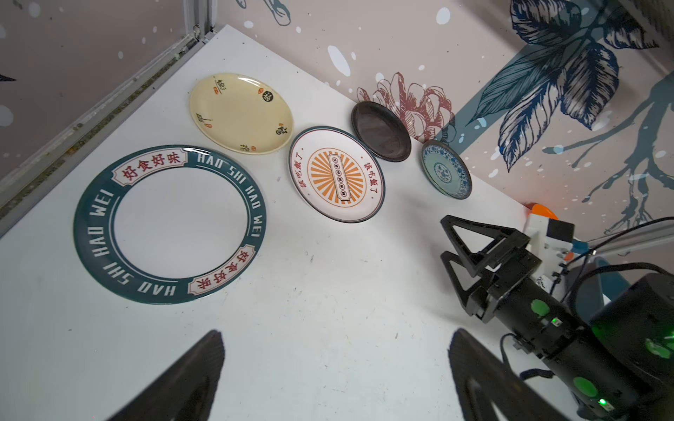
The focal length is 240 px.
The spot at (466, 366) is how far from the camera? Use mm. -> 84
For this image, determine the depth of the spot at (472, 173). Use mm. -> 642
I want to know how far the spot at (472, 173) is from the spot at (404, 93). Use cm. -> 29.2
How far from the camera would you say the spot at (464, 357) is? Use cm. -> 8.5
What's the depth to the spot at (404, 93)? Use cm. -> 51.9
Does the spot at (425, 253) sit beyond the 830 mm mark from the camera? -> no
